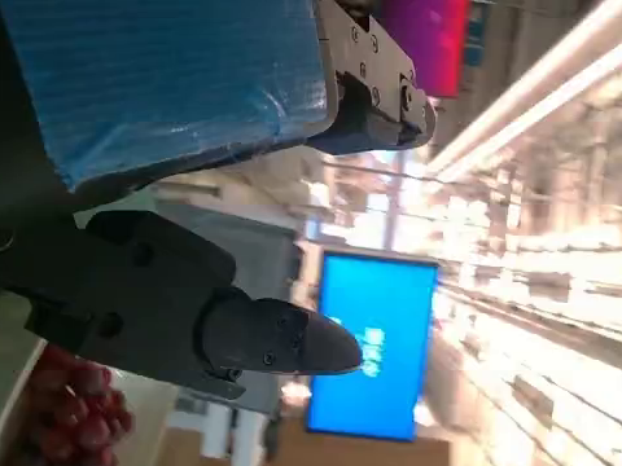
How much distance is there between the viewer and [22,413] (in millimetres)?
297

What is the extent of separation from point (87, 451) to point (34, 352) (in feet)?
0.33

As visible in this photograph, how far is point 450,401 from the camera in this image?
5239mm

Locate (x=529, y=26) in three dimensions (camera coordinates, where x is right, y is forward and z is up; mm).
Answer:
(2043, 4667, 1935)

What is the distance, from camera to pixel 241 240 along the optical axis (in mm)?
1249

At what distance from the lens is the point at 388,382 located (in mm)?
1525

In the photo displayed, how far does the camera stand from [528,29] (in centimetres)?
467.1

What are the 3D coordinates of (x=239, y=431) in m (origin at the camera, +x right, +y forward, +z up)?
(-0.196, 1.389, -0.546)

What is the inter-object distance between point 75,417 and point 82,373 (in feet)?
0.09

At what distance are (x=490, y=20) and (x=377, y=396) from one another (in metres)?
4.46

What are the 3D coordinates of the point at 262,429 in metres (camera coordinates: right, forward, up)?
(-0.135, 1.416, -0.551)

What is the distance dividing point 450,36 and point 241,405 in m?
1.40

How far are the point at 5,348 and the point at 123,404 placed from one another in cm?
11.5

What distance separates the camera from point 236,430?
1.39 m

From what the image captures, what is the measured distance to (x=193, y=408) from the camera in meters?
1.46

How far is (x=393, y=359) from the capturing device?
152.1 centimetres

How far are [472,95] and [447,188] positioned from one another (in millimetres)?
987

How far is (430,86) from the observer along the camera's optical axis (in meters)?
1.82
